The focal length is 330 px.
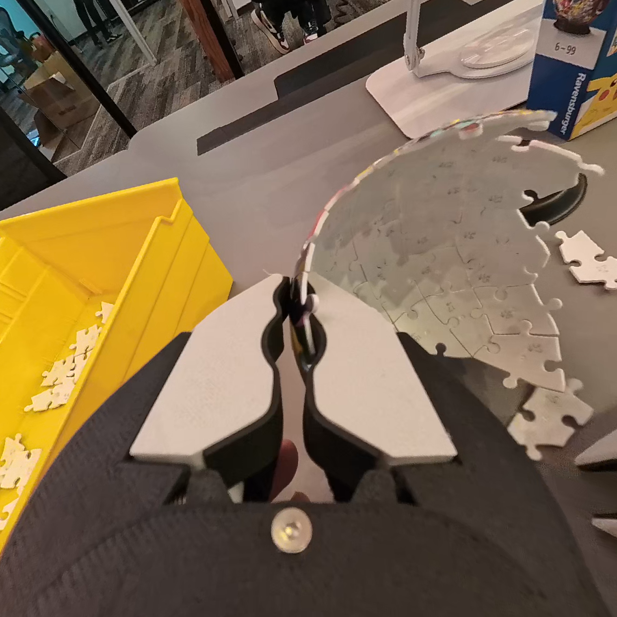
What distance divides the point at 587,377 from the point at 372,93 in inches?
13.63

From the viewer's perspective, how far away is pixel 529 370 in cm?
16.1

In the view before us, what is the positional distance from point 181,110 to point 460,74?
0.442 m

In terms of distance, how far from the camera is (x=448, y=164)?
0.142 m

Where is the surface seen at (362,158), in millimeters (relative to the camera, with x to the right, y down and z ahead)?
(51, -148, 322)

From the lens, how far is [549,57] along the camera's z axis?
23.2 centimetres

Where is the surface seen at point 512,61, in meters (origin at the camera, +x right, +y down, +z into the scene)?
(0.186, -0.227, 0.307)

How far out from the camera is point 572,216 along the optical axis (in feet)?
0.729

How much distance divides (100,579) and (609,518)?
0.583ft

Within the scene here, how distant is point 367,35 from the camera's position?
0.455m

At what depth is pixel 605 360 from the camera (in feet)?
0.579

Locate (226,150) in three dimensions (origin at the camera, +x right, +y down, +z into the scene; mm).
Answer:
(-110, -208, 422)

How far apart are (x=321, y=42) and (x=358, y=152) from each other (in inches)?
11.85

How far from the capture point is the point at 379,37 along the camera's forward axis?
439mm

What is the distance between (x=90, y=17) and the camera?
421.3 cm

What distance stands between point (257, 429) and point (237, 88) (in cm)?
59.4

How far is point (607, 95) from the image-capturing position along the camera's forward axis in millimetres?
231
